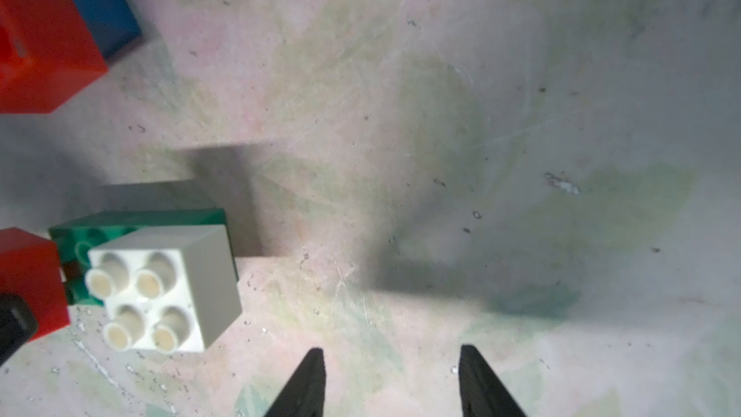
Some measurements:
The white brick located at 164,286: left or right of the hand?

Left

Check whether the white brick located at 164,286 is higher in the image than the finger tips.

Yes

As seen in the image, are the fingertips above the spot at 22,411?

Yes

